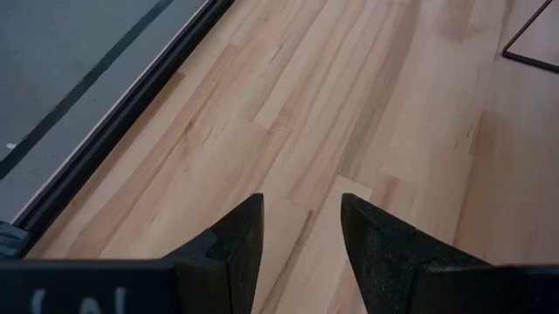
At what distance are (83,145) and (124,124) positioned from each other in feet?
0.162

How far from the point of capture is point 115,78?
146.0 cm

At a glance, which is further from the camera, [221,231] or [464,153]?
[464,153]

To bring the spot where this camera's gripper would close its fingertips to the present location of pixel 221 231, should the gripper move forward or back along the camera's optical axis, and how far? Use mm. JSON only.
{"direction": "back", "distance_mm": 36}

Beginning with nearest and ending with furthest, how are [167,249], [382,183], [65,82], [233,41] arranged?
[167,249] < [382,183] < [233,41] < [65,82]

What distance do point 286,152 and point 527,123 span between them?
11.89 inches

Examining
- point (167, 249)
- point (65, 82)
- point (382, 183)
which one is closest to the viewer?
point (167, 249)

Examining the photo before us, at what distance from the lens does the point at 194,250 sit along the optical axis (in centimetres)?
6.4

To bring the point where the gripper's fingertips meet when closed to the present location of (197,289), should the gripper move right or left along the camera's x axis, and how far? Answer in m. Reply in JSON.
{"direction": "left", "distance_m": 0.022}

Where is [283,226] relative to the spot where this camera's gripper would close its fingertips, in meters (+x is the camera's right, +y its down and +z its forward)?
(-0.008, 0.051, 0.188)

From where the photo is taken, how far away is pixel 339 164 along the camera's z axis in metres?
0.327

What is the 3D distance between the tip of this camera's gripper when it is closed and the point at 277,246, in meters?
0.193

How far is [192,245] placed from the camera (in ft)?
0.214

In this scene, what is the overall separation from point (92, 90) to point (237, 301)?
1707mm

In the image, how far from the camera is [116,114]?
13.41 inches

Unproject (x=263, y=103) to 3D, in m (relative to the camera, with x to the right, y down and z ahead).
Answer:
(-0.023, -0.072, 0.362)

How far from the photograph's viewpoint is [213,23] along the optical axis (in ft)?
1.380

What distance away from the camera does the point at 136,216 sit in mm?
302

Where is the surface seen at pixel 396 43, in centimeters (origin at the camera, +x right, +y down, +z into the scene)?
(16.5, -16.8, 40.4)

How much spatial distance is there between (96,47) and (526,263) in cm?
194.2

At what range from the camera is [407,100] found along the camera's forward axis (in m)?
0.363

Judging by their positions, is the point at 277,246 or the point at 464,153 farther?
the point at 464,153

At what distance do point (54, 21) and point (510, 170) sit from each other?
2.223 m

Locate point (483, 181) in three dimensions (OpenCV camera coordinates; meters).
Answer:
(0.229, 0.025, 0.317)

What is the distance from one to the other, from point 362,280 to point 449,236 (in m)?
0.258

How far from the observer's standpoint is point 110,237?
0.293 metres

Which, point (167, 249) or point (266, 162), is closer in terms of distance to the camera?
point (167, 249)
